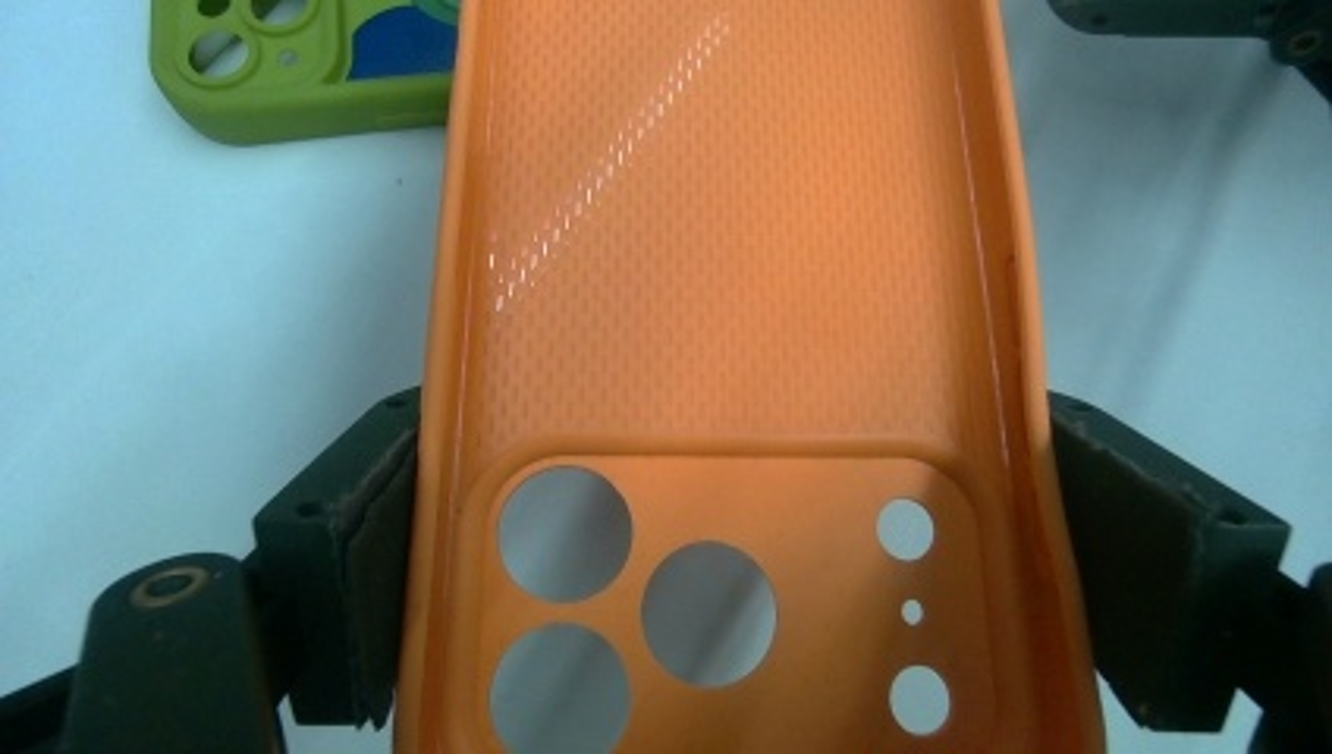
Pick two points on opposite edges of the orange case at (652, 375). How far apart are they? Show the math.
Physical size ≈ 7.0 cm
Edge pixels: (428, 375), (1041, 375)
Size in pixels = 1041 − 428 = 613 px
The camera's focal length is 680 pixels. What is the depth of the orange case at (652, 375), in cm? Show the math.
Depth = focal length × physical size ÷ size in pixels = 680 × 7.0 ÷ 613 = 7.8 cm
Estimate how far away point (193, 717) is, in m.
0.046
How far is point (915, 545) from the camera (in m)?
0.145
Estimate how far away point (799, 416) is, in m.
0.082
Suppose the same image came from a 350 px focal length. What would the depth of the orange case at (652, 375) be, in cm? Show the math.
Depth = focal length × physical size ÷ size in pixels = 350 × 7.0 ÷ 613 = 4.0 cm
